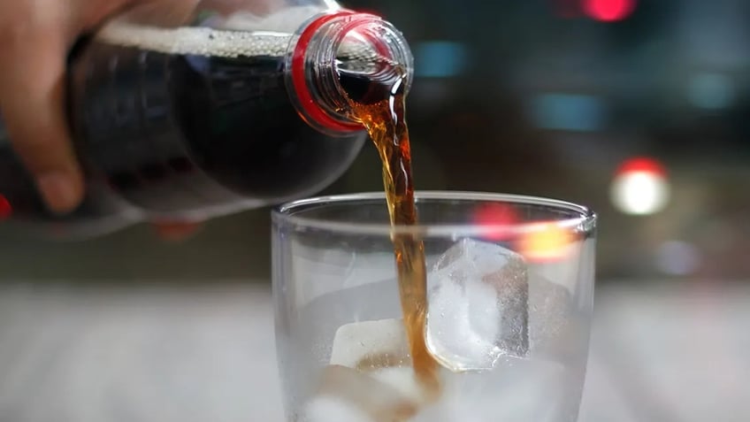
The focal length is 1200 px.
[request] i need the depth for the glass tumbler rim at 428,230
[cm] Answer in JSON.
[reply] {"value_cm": 26.8}
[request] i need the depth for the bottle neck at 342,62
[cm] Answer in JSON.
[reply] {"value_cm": 33.1}
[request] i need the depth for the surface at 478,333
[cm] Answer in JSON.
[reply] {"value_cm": 28.0}
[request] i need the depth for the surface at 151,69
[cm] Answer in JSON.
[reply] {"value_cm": 37.0}
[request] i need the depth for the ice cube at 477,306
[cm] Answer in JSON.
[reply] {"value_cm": 28.1}
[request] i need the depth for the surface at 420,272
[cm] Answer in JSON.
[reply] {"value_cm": 27.9}
